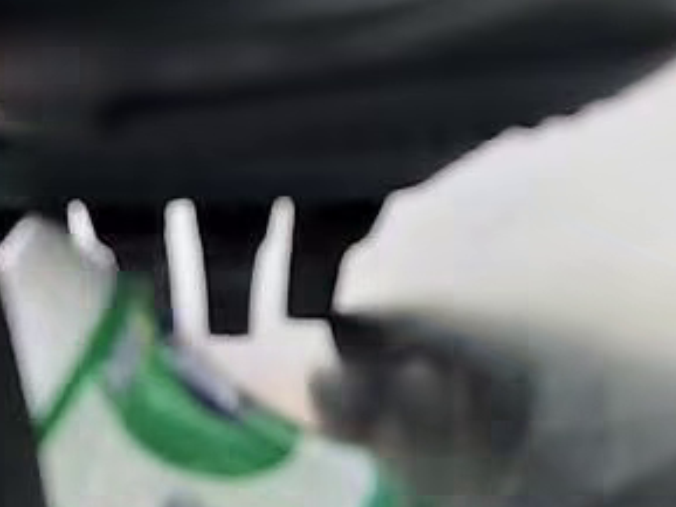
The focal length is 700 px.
Of the point at (x=646, y=489) and the point at (x=401, y=26), which one is farther from the camera? -> The point at (x=646, y=489)
Need the closer of the point at (x=281, y=447) and the point at (x=513, y=456) to the camera. -> The point at (x=281, y=447)
is the point at (x=485, y=206) further away than 0.079 meters from cam -> Yep
Kindly provide the distance between the point at (x=452, y=15) and the point at (x=485, y=206). -> 0.097 meters
Please report the distance between the lens and the point at (x=104, y=367). -> 0.092 meters
distance the point at (x=281, y=447) and the point at (x=513, y=456) -> 0.054 meters
What's the distance from my viewpoint to the point at (x=452, y=15)? -> 0.056 meters
